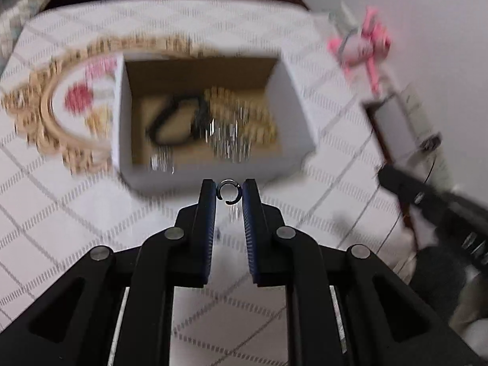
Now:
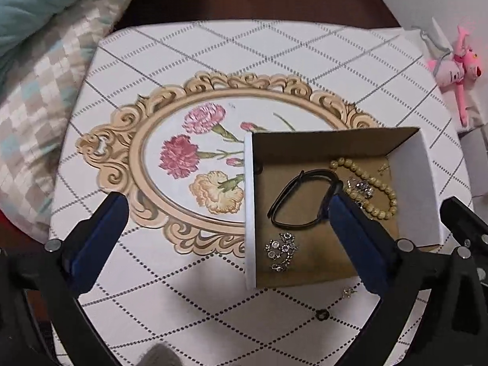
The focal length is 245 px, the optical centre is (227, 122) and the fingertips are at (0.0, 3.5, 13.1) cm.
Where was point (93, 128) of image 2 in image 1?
[15, 86]
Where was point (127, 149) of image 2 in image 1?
[39, 99]
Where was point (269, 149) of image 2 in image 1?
[144, 78]
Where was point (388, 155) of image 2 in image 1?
[265, 88]
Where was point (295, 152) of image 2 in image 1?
[170, 82]
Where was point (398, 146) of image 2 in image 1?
[268, 77]
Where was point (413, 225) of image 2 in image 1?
[291, 143]
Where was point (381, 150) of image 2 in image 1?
[253, 81]
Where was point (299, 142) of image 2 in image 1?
[167, 69]
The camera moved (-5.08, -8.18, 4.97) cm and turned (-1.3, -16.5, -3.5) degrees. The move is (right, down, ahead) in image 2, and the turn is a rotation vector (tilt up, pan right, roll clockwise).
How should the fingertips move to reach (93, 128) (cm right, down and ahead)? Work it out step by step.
Same point in image 1: (15, 86)
Lens distortion: too large to triangulate
Depth ≈ 27.7 cm
Right of the camera ≈ -17.0 cm
Down from the camera ≈ 0.8 cm
From the fingertips = (right, down, depth) - fingertips = (-17.0, 0.8, 27.7) - (0.0, 3.5, 13.1) = (-17.0, -2.7, 14.6) cm
Is that point where the fingertips would close? no
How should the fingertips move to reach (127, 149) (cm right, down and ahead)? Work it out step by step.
Same point in image 1: (39, 99)
Lens distortion: too large to triangulate
Depth ≈ 26.4 cm
Right of the camera ≈ -11.5 cm
Down from the camera ≈ 3.1 cm
From the fingertips = (right, down, depth) - fingertips = (-11.5, 3.1, 26.4) - (0.0, 3.5, 13.1) = (-11.5, -0.4, 13.3) cm
Is that point where the fingertips would close? no
